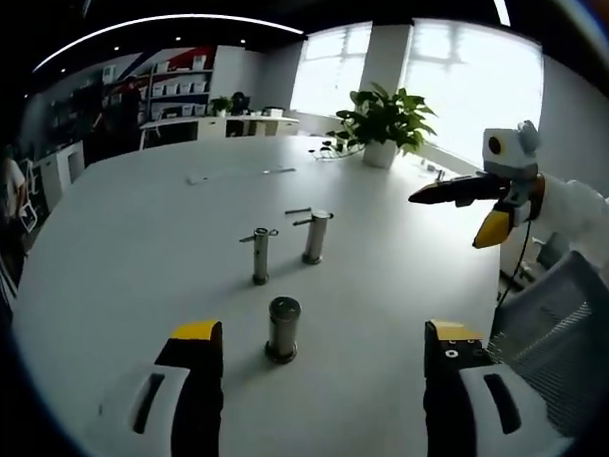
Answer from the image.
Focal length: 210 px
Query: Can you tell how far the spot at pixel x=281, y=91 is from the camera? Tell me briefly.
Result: Maybe 395.5 cm.
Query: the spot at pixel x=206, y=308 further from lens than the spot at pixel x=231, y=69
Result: No.
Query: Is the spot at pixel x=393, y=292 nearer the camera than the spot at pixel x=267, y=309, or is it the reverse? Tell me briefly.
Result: The spot at pixel x=267, y=309 is nearer the lens.
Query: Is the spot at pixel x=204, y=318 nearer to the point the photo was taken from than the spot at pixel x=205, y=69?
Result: Yes.
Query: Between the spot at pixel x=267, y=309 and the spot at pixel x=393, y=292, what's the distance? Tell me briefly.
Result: Best guess: 14.8 cm.
